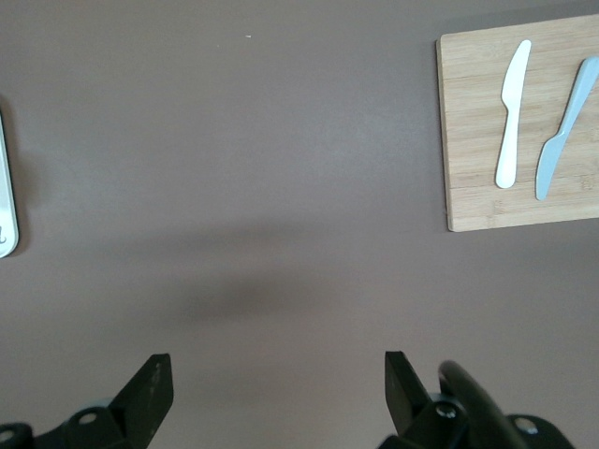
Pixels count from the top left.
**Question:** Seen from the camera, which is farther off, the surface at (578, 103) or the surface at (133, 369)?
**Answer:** For the surface at (578, 103) versus the surface at (133, 369), the deeper object is the surface at (133, 369).

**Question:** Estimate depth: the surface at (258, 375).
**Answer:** From the viewpoint of this photo, the surface at (258, 375) is 49.7 centimetres away.

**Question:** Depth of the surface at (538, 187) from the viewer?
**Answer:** The surface at (538, 187) is at a depth of 44.1 centimetres.

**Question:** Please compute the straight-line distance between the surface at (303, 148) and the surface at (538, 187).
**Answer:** The Euclidean distance from the surface at (303, 148) to the surface at (538, 187) measures 29.3 centimetres.

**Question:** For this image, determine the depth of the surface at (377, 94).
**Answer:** Seen from the camera, the surface at (377, 94) lies at a depth of 44.7 centimetres.

